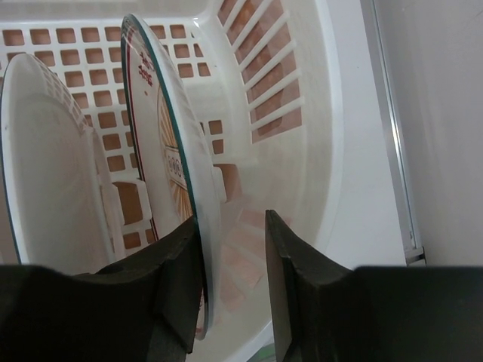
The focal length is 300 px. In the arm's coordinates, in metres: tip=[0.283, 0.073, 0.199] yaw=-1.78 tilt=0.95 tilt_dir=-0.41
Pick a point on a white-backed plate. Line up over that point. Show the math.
White-backed plate: pixel (45, 173)
Where the gripper would land: (199, 205)
Gap right in the picture: about -0.082 m
Gap up in the picture: about 0.018 m
Picture right, in the arm's axes = (cos(yaw), sin(yaw)) = (cos(-1.78), sin(-1.78)) = (-0.208, -0.978)
Picture up, in the arm's axes = (-sin(yaw), cos(yaw)) = (0.978, -0.208)
Move = gap right * picture right + gap up * picture up = -0.082 * (-0.208, -0.978) + 0.018 * (0.978, -0.208) = (0.035, 0.076) m
New position = tip + move = (0.283, 0.073) + (0.035, 0.076) = (0.318, 0.149) m
Length of the move = sqrt(0.035^2 + 0.076^2) = 0.084 m
Already lined up (within 0.02 m)? 0.084 >= 0.02, so no
